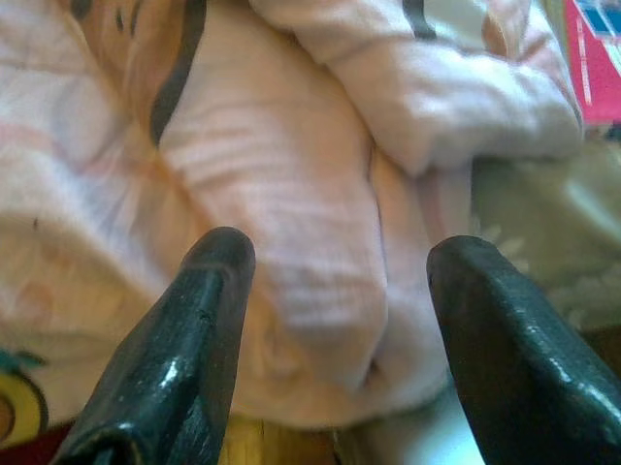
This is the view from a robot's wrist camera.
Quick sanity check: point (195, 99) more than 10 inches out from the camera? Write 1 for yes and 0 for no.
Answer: 0
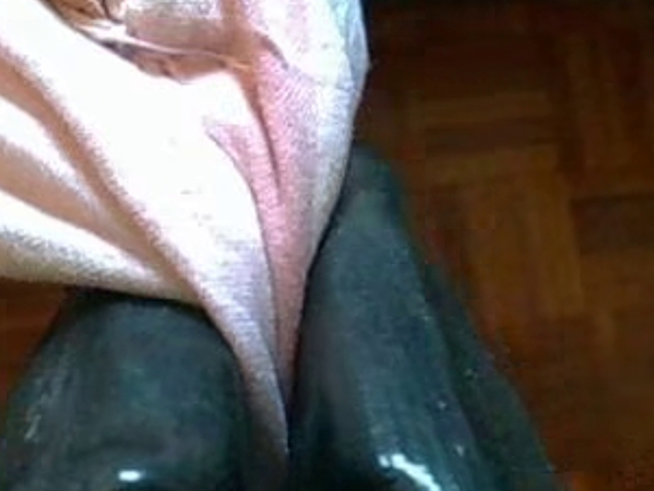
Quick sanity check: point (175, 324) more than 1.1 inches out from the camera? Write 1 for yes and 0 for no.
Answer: 1
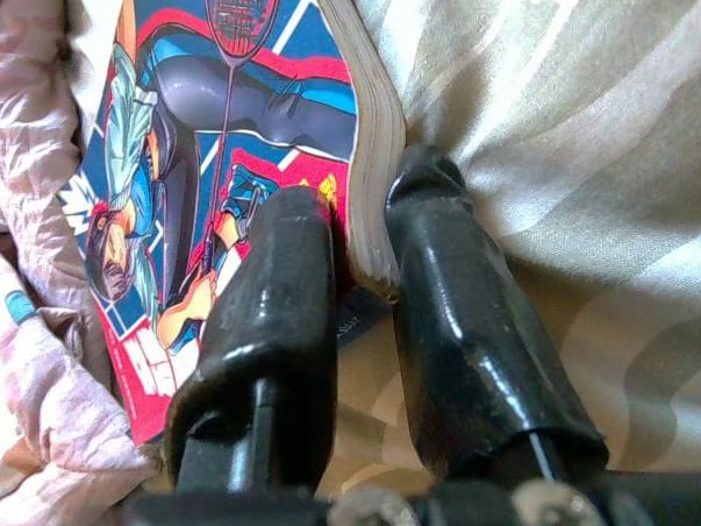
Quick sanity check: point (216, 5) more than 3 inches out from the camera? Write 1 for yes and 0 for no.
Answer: 1
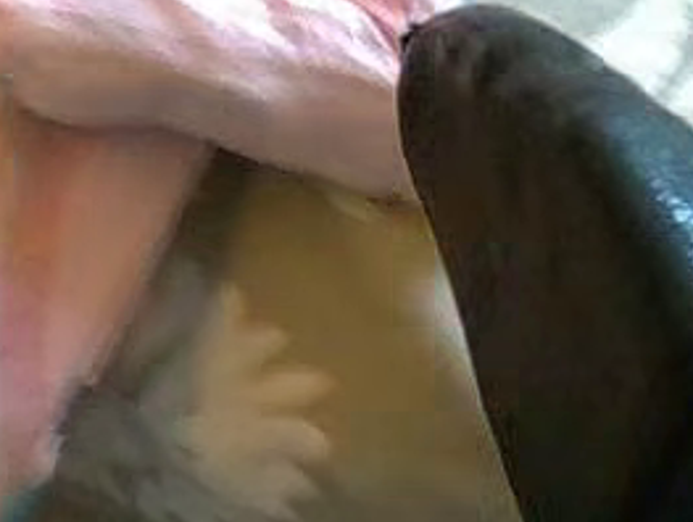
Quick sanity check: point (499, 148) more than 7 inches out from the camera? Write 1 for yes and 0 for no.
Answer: 0
